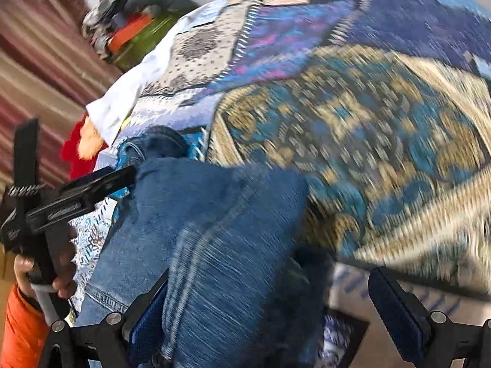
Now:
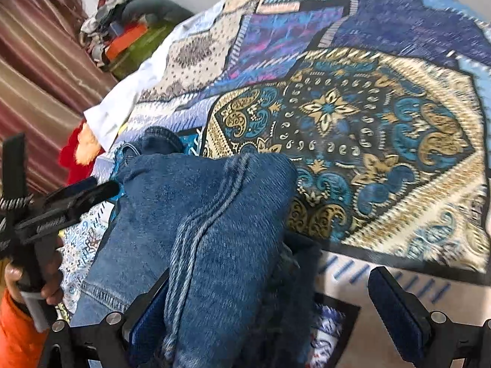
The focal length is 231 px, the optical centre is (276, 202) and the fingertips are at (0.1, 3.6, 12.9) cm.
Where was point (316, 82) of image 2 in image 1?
[328, 81]
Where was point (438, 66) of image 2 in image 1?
[455, 68]
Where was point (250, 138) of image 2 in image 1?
[259, 141]
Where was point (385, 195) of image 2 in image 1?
[400, 207]
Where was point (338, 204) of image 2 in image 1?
[351, 215]
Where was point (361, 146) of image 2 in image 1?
[377, 155]
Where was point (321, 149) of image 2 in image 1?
[335, 156]
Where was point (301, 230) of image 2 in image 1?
[311, 241]
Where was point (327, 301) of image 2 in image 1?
[336, 315]
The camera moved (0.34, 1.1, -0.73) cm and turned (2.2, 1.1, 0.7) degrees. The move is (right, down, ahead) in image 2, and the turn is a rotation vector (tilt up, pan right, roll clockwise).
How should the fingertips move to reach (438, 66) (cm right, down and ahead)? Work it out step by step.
In image 1: (455, 68)
Lens distortion: too large to triangulate
Estimated depth ≈ 14.0 cm
Right of the camera ≈ 14.6 cm
Down from the camera ≈ -12.3 cm
Offset = (right, down, depth) - fingertips = (14.6, -12.3, 14.0) - (0.1, 3.6, 12.9) = (14.5, -15.9, 1.1) cm
Is that point where the fingertips would close? no
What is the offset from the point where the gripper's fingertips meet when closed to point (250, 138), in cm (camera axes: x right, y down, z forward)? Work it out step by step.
In image 1: (259, 141)
Lens distortion: small
Corrected for the turn = (259, 141) rotated by (-2.2, -1.1, -0.7) degrees = (254, 151)
Disparity in y = 151 - 138 = 13 px
Pixels from centre = 151 - 202 = -51 px
Depth = (focal length · move down - pixels from centre · move ahead) / disparity = (231 · 1.1 - (-51) · (-0.73)) / 13 = (254.1 - 37.23) / 13 = 216.87 / 13 = 16.7 cm
Right of the camera ≈ -1.9 cm
Down from the camera ≈ -4.8 cm
Offset = (right, down, depth) - fingertips = (-1.9, -4.8, 16.7) - (0.1, 3.6, 12.9) = (-2.0, -8.4, 3.8) cm
Is that point where the fingertips would close? no
